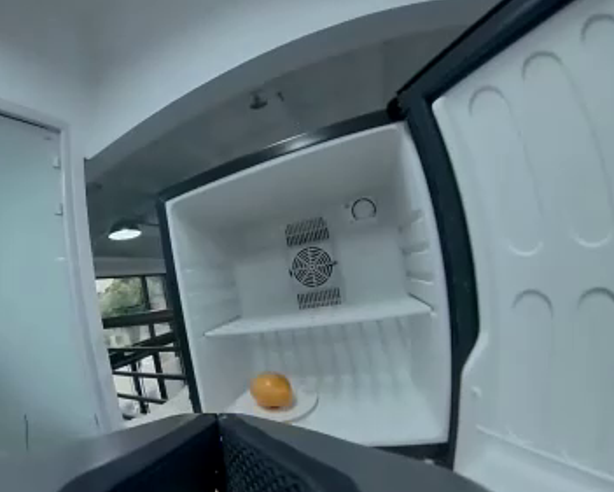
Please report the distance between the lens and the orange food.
15.9 inches.
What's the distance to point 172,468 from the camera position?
2.2 inches.
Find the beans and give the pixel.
Not in view.
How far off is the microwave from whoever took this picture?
Microwave not found.
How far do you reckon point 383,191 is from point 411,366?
12.5 inches.
